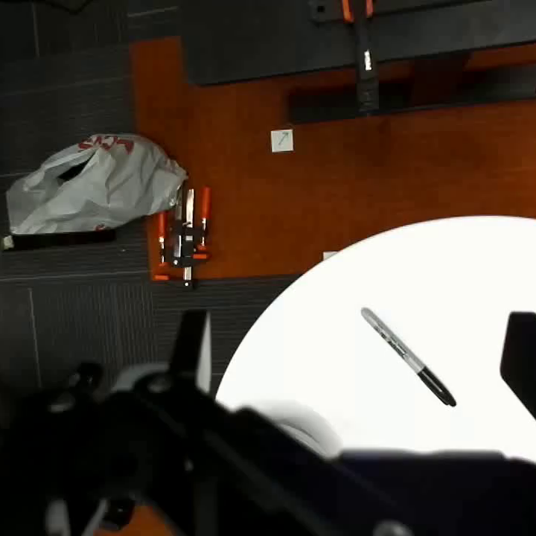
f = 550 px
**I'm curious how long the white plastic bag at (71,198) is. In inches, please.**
About 18in

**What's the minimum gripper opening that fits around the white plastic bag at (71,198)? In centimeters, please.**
About 22cm

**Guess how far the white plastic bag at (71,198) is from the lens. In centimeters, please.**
About 128cm

